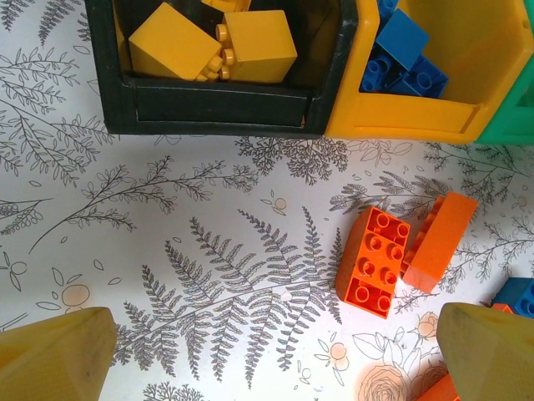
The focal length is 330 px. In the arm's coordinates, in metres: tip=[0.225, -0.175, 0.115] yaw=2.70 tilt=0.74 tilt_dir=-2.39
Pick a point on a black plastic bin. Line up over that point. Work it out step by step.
Black plastic bin: at (139, 104)
Where the gripper would land: (218, 298)
Offset right in the image ≈ -0.047 m
Offset up in the image ≈ 0.094 m
Image right, in the arm's axes = (cos(yaw), sin(yaw)) = (cos(2.70), sin(2.70)) = (-0.904, 0.427)
Image up, in the arm's axes = (-sin(yaw), cos(yaw)) = (-0.427, -0.904)
Move = offset right × image right + offset up × image up = -0.047 × (-0.904, 0.427) + 0.094 × (-0.427, -0.904) = (0.002, -0.105) m
Target = tip + move = (0.225, -0.175) + (0.002, -0.105) = (0.227, -0.280) m
Distance to move = √(0.002² + (-0.105)²) = 0.105 m
Already lined up (within 0.02 m)? 0.105 ≥ 0.02, so no
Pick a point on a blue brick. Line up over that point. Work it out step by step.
Blue brick: at (401, 38)
Where the gripper would land: (218, 298)
Offset right in the image ≈ 0.115 m
Offset up in the image ≈ 0.171 m
Image right, in the arm's axes = (cos(yaw), sin(yaw)) = (cos(2.70), sin(2.70)) = (-0.904, 0.427)
Image up, in the arm's axes = (-sin(yaw), cos(yaw)) = (-0.427, -0.904)
Move = offset right × image right + offset up × image up = 0.115 × (-0.904, 0.427) + 0.171 × (-0.427, -0.904) = (-0.177, -0.105) m
Target = tip + move = (0.225, -0.175) + (-0.177, -0.105) = (0.048, -0.280) m
Distance to move = √((-0.177)² + (-0.105)²) = 0.206 m
Already lined up (within 0.02 m)? 0.206 ≥ 0.02, so no
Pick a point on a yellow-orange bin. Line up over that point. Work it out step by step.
Yellow-orange bin: at (481, 43)
Where the gripper would land: (218, 298)
Offset right in the image ≈ 0.162 m
Offset up in the image ≈ 0.163 m
Image right, in the arm's axes = (cos(yaw), sin(yaw)) = (cos(2.70), sin(2.70)) = (-0.904, 0.427)
Image up, in the arm's axes = (-sin(yaw), cos(yaw)) = (-0.427, -0.904)
Move = offset right × image right + offset up × image up = 0.162 × (-0.904, 0.427) + 0.163 × (-0.427, -0.904) = (-0.216, -0.078) m
Target = tip + move = (0.225, -0.175) + (-0.216, -0.078) = (0.009, -0.253) m
Distance to move = √((-0.216)² + (-0.078)²) = 0.230 m
Already lined up (within 0.02 m)? 0.230 ≥ 0.02, so no
